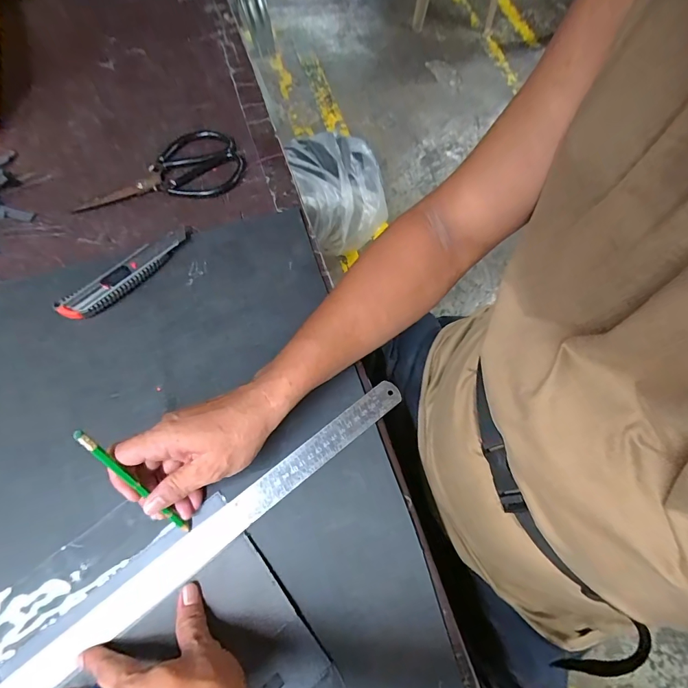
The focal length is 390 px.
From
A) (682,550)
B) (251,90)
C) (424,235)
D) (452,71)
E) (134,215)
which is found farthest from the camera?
(452,71)

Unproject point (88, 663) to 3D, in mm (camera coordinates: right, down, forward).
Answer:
(-206, 258, 317)

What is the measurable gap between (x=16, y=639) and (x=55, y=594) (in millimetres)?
40

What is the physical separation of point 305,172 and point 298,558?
1.164m

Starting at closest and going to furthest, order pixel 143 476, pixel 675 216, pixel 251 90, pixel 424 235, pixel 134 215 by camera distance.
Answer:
1. pixel 675 216
2. pixel 143 476
3. pixel 424 235
4. pixel 134 215
5. pixel 251 90

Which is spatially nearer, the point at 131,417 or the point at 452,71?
the point at 131,417

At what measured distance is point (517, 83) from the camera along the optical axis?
5.813ft

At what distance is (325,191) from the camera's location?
1.246 meters

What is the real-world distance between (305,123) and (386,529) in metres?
1.761

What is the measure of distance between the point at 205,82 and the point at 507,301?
1.777ft

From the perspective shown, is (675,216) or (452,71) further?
(452,71)

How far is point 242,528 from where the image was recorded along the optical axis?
36.4 centimetres

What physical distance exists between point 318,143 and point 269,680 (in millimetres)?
1389

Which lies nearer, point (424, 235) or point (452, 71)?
point (424, 235)

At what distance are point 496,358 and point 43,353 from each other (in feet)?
1.545

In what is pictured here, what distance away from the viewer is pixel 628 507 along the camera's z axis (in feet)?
0.818

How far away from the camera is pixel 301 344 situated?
366 millimetres

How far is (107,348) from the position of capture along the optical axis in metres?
0.434

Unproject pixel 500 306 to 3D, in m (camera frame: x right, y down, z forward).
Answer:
(0.145, -0.035, 0.365)

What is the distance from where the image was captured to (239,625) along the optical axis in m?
0.339

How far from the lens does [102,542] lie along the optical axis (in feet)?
1.177

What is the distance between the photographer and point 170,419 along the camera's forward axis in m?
0.328

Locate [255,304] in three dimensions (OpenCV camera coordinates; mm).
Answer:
(-103, -46, 457)
